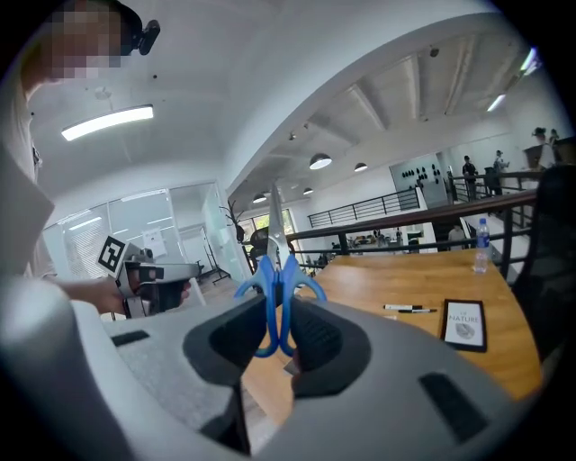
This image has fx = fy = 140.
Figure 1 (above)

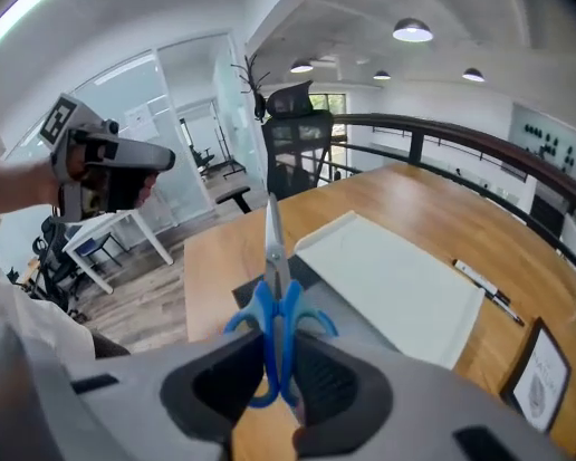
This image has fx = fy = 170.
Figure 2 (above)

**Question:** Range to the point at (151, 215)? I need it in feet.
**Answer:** The distance from the camera to the point at (151, 215) is 7 feet.

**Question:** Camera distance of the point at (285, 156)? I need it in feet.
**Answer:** From where the picture was taken, the point at (285, 156) is about 3 feet away.

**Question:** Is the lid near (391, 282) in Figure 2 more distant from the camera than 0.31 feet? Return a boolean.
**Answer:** true

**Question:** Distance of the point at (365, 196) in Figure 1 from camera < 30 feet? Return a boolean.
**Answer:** true

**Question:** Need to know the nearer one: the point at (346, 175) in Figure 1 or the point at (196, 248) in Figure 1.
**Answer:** Of the point at (346, 175) in Figure 1 and the point at (196, 248) in Figure 1, the shallower in depth is the point at (196, 248) in Figure 1.

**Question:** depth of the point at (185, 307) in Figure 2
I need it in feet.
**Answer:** The estimated depth of the point at (185, 307) in Figure 2 from the camera is 1 foot.

